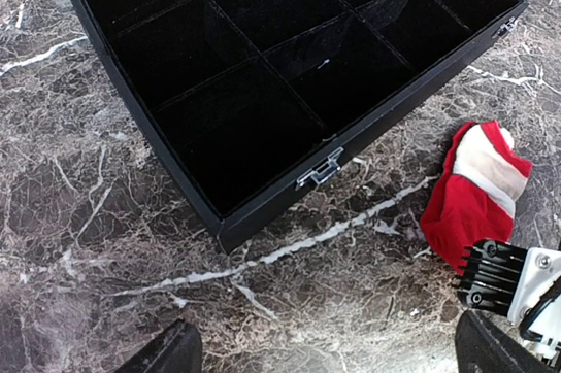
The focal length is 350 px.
Query: With respect to the picture, does the sock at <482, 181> head down or up to reach the black divided box at <266, 34>?
Result: up
Query: Which sideways move, left or right, gets the gripper away from the black divided box at <266, 34>?
Result: right
Query: Toward which side of the frame must the black divided box at <266, 34> be moved to get to the sock? Say left or right.
Result: right
